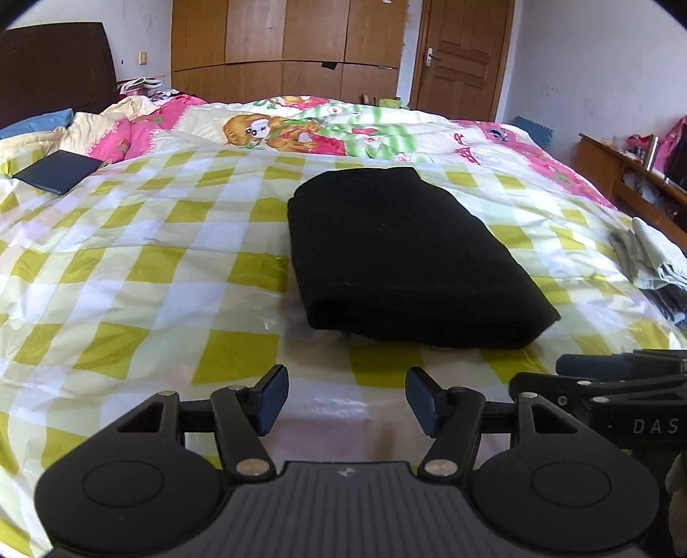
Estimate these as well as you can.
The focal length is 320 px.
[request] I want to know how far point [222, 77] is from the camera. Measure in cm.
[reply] Maybe 171.2 centimetres.
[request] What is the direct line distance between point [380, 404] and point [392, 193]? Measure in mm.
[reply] That's roughly 277 millimetres.
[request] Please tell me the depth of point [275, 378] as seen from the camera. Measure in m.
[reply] The depth is 0.120 metres.
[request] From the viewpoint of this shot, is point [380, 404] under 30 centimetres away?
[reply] Yes.
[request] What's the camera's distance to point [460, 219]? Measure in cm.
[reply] 35.6 centimetres from the camera.
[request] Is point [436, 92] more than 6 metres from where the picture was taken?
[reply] No.
